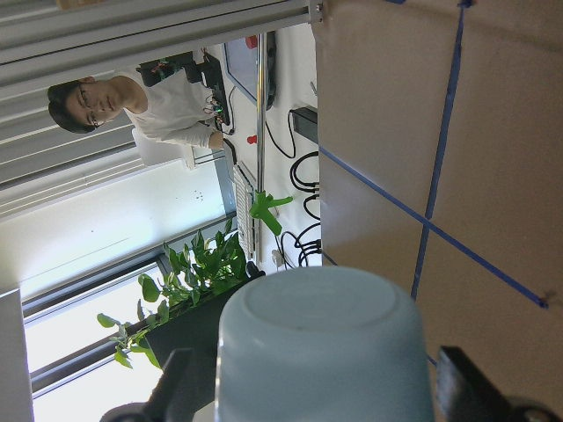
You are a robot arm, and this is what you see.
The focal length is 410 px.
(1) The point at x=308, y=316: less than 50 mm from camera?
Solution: No.
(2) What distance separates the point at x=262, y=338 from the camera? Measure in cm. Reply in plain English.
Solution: The distance from the camera to the point at x=262, y=338 is 10.5 cm.
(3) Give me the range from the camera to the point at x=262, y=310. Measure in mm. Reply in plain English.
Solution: The distance from the camera to the point at x=262, y=310 is 113 mm.
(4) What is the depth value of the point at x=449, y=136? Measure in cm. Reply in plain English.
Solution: The point at x=449, y=136 lies at roughly 43.1 cm from the camera.
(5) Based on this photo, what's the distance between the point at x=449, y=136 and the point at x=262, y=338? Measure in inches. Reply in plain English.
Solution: The segment joining the point at x=449, y=136 and the point at x=262, y=338 has a length of 15.3 in.
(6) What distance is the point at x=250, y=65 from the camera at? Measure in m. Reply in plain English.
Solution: The distance from the camera to the point at x=250, y=65 is 0.900 m.
